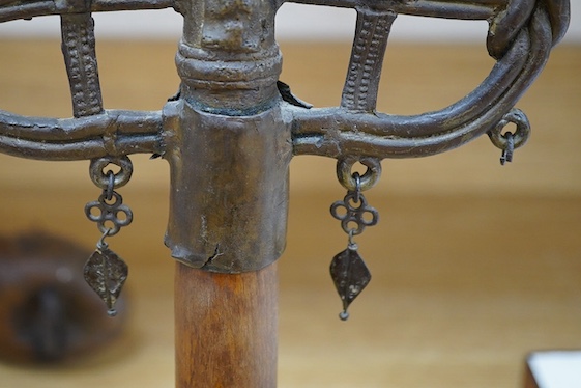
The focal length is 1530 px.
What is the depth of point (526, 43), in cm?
48.6
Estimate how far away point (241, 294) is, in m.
0.496
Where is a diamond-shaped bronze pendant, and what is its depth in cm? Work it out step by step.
Position in the image: (349, 277)
Edge pixels: (346, 319), (350, 246)
Size in pixels = sqrt((350 - 346)**2 + (319 - 246)**2) = 73 px
Real size ~ 2.4 cm
Depth = focal length * real size / size in pixels = 1530 * 2.4 / 73 = 50.3 cm
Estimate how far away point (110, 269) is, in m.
0.509
